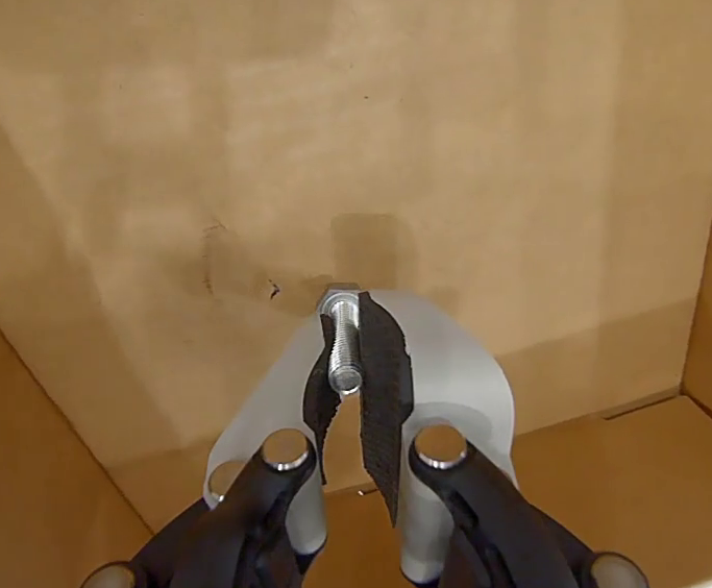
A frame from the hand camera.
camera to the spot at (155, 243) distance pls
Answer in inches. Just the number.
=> 5.0
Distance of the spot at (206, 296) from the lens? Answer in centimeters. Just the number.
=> 13.6
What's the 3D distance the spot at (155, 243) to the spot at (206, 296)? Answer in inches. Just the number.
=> 0.7
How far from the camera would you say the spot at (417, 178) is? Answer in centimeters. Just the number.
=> 12.8
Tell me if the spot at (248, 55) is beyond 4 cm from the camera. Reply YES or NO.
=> YES
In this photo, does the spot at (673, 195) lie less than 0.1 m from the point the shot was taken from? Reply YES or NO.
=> NO
